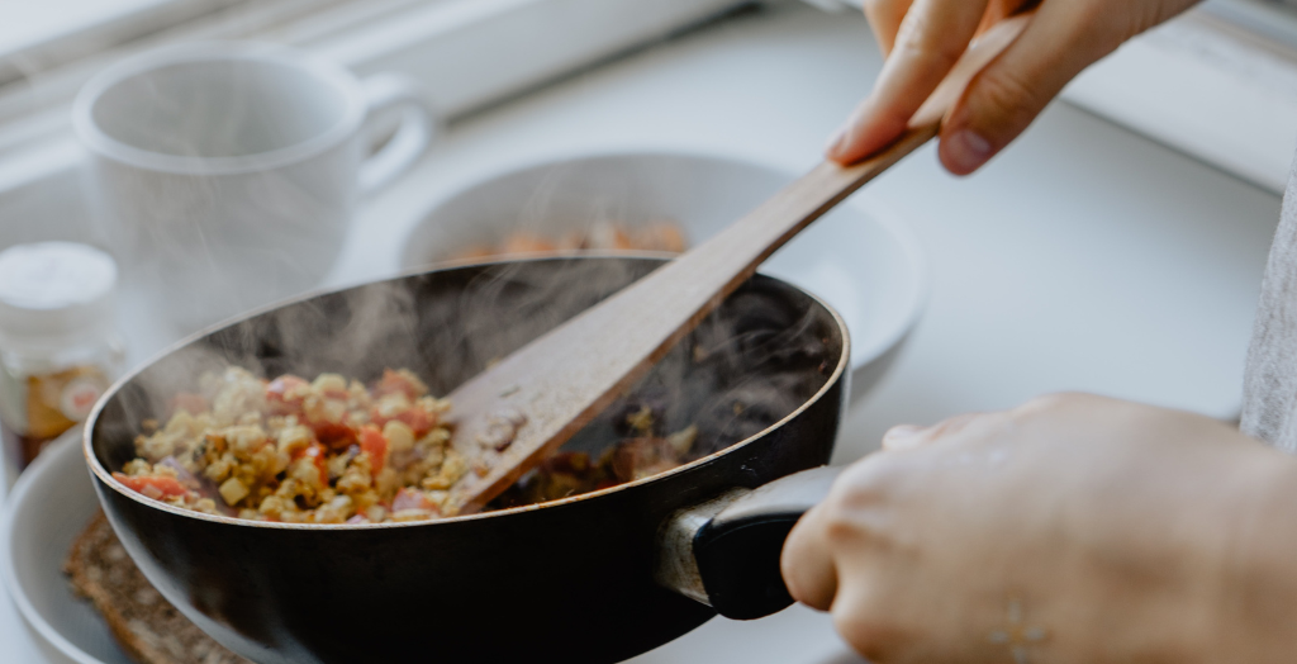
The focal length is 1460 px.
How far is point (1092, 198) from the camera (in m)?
0.658
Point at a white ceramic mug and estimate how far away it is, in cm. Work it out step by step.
Position in the image: (236, 167)
Edge pixels: (94, 202), (433, 121)
Size in the image = sqrt((433 - 94)^2 + (202 - 121)^2) = 349 px
Physical size ≈ 12.8 cm
Depth = focal length * physical size / size in the image = 1460 * 12.8 / 349 = 53.5 cm
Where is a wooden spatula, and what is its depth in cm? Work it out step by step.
Position in the image: (654, 316)
Edge pixels: (447, 502), (1027, 19)
Size in the image = sqrt((1027 - 447)^2 + (502 - 19)^2) = 755 px
Physical size ≈ 22.9 cm
Depth = focal length * physical size / size in the image = 1460 * 22.9 / 755 = 44.3 cm
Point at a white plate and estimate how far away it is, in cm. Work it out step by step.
Position in the image: (701, 207)
Edge pixels: (436, 203), (926, 280)
Size in the image = sqrt((926 - 436)^2 + (280 - 203)^2) = 496 px
Physical size ≈ 20.0 cm
Depth = focal length * physical size / size in the image = 1460 * 20.0 / 496 = 58.9 cm
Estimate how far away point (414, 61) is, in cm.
67.4
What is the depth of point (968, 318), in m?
0.586
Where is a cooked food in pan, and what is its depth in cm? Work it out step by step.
Position in the image: (346, 450)
Edge pixels: (139, 445), (684, 460)
Size in the image = sqrt((684 - 139)^2 + (460 - 445)^2) = 545 px
Physical size ≈ 16.1 cm
Depth = focal length * physical size / size in the image = 1460 * 16.1 / 545 = 43.1 cm
